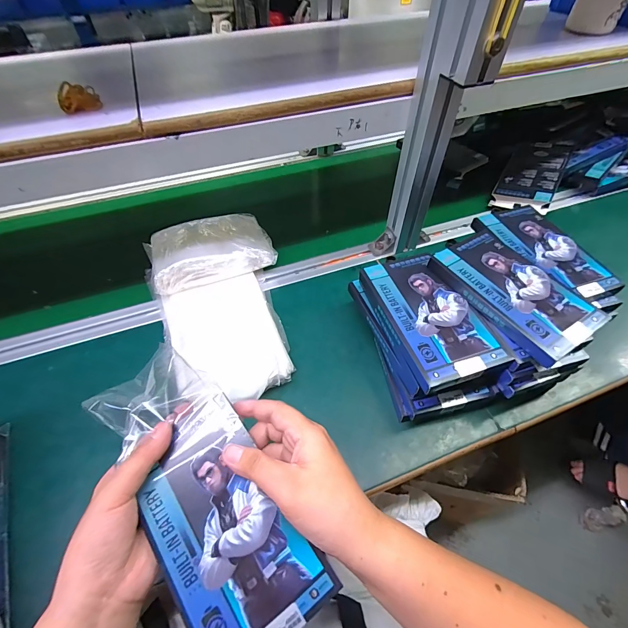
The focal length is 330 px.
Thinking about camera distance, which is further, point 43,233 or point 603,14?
point 43,233

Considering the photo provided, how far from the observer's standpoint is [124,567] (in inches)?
8.62

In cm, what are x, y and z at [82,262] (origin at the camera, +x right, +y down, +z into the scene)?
(-60.1, -13.5, 85.5)

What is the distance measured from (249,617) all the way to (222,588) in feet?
0.082

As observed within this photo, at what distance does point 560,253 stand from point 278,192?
565 mm

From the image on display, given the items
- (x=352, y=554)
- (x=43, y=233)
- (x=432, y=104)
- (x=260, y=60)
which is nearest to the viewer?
(x=352, y=554)

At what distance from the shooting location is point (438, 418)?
0.376m

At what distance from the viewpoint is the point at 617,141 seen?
61.6cm

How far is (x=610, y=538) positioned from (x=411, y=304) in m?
1.068

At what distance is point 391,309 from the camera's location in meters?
0.364

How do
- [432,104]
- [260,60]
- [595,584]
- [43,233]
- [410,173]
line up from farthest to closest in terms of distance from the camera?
1. [595,584]
2. [43,233]
3. [260,60]
4. [410,173]
5. [432,104]

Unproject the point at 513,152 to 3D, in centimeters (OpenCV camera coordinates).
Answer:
(39.6, -32.0, 65.2)

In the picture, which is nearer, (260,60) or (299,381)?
(299,381)

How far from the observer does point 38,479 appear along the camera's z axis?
13.56 inches

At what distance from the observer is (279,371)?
377 mm

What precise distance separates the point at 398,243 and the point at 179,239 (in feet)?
1.098

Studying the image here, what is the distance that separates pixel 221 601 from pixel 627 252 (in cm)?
77.4

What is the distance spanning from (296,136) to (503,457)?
35.82 inches

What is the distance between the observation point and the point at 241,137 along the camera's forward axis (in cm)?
74.4

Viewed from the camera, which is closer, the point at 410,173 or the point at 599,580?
the point at 410,173

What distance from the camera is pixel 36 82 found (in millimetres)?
529

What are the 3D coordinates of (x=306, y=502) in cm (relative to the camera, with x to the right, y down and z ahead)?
(-0.5, 12.6, 22.0)

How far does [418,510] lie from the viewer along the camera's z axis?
450mm
